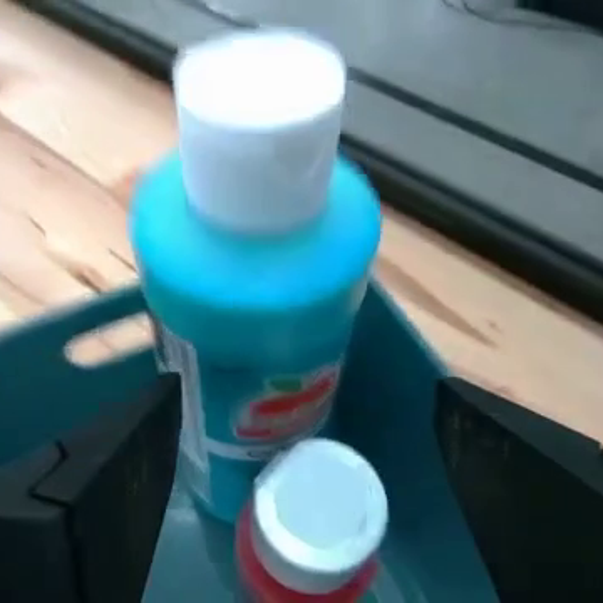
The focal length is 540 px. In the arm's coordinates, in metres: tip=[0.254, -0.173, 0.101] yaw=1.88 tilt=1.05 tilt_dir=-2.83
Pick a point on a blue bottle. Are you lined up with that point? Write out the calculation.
Blue bottle: pixel (257, 218)
Spot straight below the gripper: (312, 396)
Error right in the image ≈ -0.012 m
Error up in the image ≈ 0.012 m
Image right, in the arm's axes = (cos(yaw), sin(yaw)) = (cos(1.88), sin(1.88)) = (-0.304, 0.953)
Image up, in the arm's axes = (-sin(yaw), cos(yaw)) = (-0.953, -0.304)
Move = error right * image right + error up * image up = -0.012 * (-0.304, 0.953) + 0.012 * (-0.953, -0.304) = (-0.008, -0.015) m
New position = tip + move = (0.254, -0.173) + (-0.008, -0.015) = (0.246, -0.188) m
Length of the move = sqrt((-0.008)^2 + (-0.015)^2) = 0.017 m
Lined up (within 0.02 m)? 0.017 < 0.02, so yes
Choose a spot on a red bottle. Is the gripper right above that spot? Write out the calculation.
Red bottle: pixel (314, 516)
Spot straight below the gripper: (312, 396)
Error right in the image ≈ 0.000 m
Error up in the image ≈ -0.020 m
Image right, in the arm's axes = (cos(yaw), sin(yaw)) = (cos(1.88), sin(1.88)) = (-0.304, 0.953)
Image up, in the arm's axes = (-sin(yaw), cos(yaw)) = (-0.953, -0.304)
Move = error right * image right + error up * image up = 0.000 * (-0.304, 0.953) + (-0.020) * (-0.953, -0.304) = (0.019, 0.006) m
New position = tip + move = (0.254, -0.173) + (0.019, 0.006) = (0.273, -0.167) m
Length of the move = sqrt(0.019^2 + 0.006^2) = 0.01992 m
Lined up (within 0.02 m)? 0.01992 < 0.02, so yes
